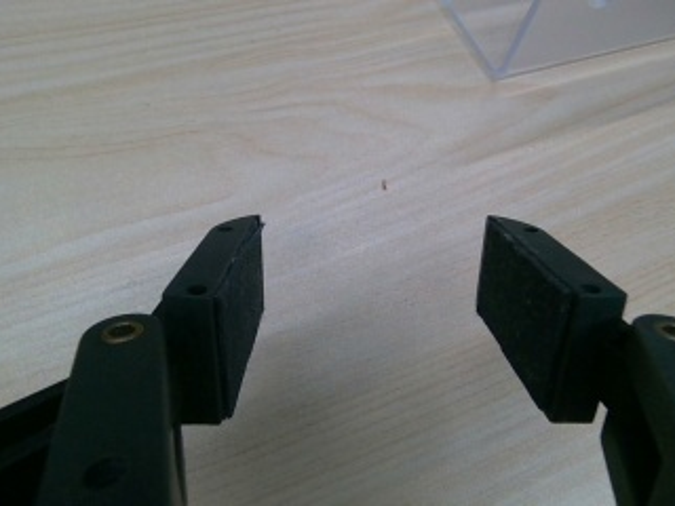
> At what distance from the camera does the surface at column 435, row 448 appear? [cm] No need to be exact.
12 cm
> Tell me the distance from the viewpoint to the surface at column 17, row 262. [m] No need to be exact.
0.13 m
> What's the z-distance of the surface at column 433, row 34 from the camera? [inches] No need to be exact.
7 in
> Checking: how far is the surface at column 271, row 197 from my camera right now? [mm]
146 mm
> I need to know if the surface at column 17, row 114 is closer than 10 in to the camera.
Yes
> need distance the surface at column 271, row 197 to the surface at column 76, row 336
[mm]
67 mm
